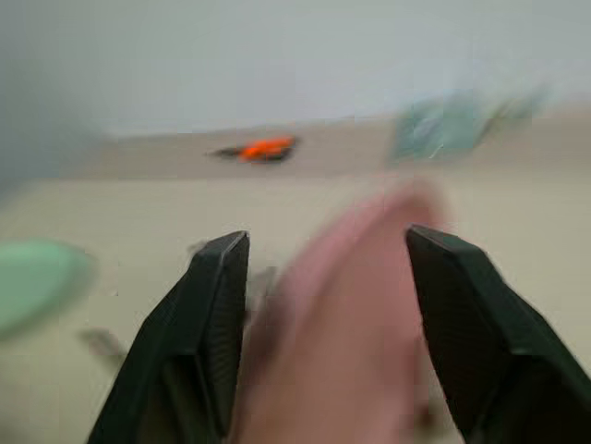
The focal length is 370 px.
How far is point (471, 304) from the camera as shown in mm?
66

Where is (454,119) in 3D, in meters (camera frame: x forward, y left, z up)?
(0.474, -0.215, 0.133)

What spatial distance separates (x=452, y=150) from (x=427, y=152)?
0.032 m

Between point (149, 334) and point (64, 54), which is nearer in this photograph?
point (149, 334)

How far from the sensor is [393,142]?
519 millimetres

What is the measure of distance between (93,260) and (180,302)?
1.670ft

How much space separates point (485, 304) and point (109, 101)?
36.20 inches

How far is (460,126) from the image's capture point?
0.473m

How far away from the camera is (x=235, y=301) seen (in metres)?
0.079

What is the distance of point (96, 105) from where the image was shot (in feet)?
2.723

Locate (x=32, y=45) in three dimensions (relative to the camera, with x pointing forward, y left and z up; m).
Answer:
(0.802, 0.573, 0.390)

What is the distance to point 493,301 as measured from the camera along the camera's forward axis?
0.210ft

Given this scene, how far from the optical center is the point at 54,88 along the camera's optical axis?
2.739ft

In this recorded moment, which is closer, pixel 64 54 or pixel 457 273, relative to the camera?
pixel 457 273

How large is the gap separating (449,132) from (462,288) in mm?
464

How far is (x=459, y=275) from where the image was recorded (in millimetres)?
70

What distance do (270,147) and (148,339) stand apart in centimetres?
58.5

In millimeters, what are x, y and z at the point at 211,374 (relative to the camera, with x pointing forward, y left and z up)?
(63, 14, -27)

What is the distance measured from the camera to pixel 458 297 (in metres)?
0.070

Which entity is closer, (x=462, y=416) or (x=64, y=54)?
(x=462, y=416)
